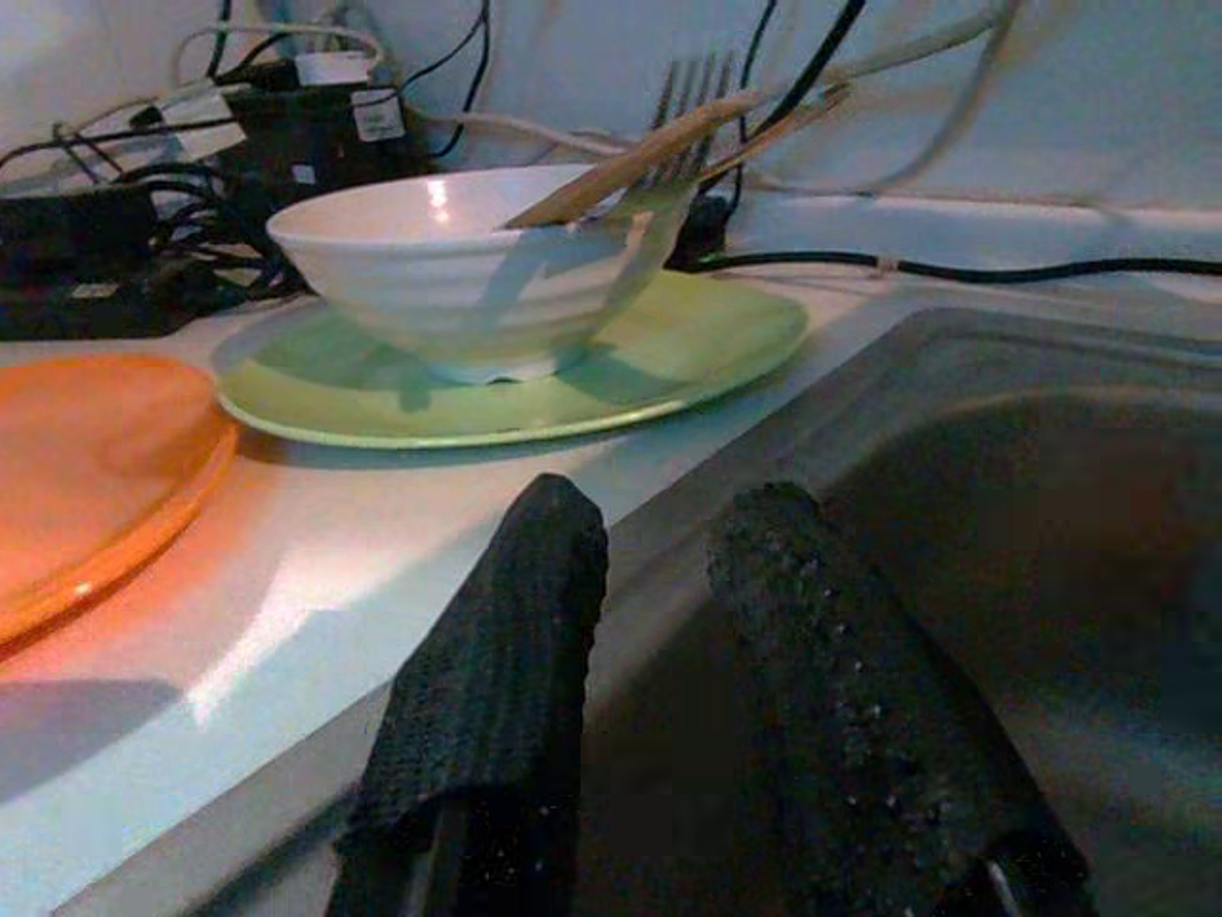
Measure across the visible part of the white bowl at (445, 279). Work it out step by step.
Real span ≈ 12.3 cm
Edge pixels: (319, 293), (664, 257)
Apparent span = √((664 − 319)² + (293 − 257)²) = 347 px
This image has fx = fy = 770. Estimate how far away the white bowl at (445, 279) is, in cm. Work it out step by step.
Distance from the camera = focal length × real span ÷ apparent span = 770 × 12.3 ÷ 347 = 27.3 cm
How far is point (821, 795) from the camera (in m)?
0.063
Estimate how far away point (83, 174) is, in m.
0.595
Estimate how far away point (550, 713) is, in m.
0.064
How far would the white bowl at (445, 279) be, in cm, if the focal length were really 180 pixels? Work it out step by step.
Distance from the camera = focal length × real span ÷ apparent span = 180 × 12.3 ÷ 347 = 6.4 cm
